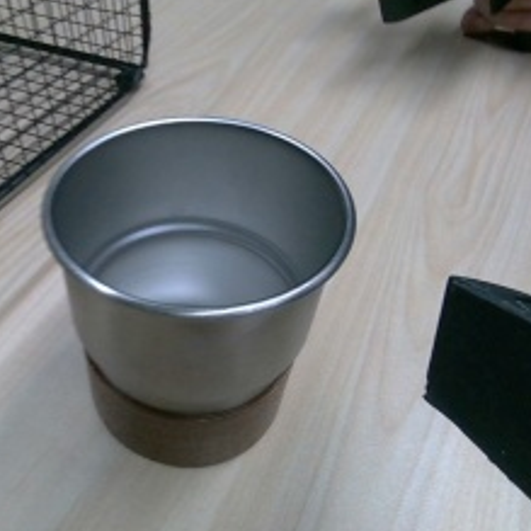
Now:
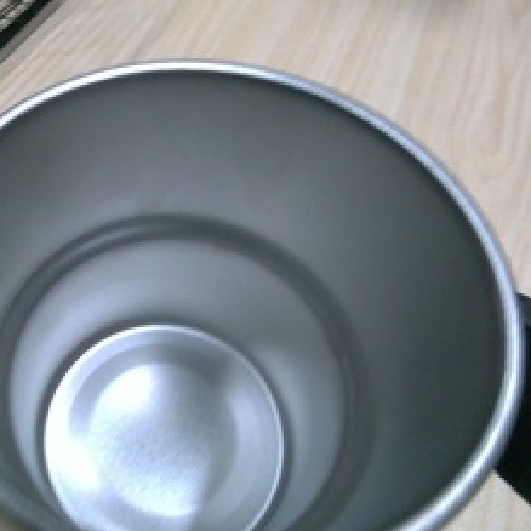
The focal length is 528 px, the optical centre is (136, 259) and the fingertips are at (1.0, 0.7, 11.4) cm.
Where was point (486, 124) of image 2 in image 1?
[456, 187]
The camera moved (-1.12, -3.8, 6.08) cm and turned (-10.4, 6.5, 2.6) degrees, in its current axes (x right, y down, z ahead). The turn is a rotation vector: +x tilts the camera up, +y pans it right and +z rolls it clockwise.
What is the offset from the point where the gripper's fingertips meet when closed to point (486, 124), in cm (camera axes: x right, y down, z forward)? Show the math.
Same point in image 1: (456, 187)
Lens distortion: small
With the camera's turn undone = (456, 187) rotated by (10.4, -6.5, -2.6) degrees = (385, 80)
Parallax in x = 385 - 486 = -101 px
Pixels from centre = 385 - 136 = 249 px
Depth = (focal length · move right - pixels from centre · move ahead) / parallax = (528 · (-1.12) - 249 · 6.08) / (-101) = (-591.36 - 1513.92) / (-101) = -2105.28 / (-101) = 20.8 cm
Right of the camera = (x - centre x) · depth / focal length = (486 - 136) · 20.8 / 528 = 13.8 cm
Down from the camera = (y - centre y) · depth / focal length = (124 - 259) · 20.8 / 528 = -5.3 cm
From the fingertips = (right, down, depth) - fingertips = (13.8, -5.3, 20.8) - (1.0, 0.7, 11.4) = (12.8, -6.0, 9.4) cm
Between the fingers? no
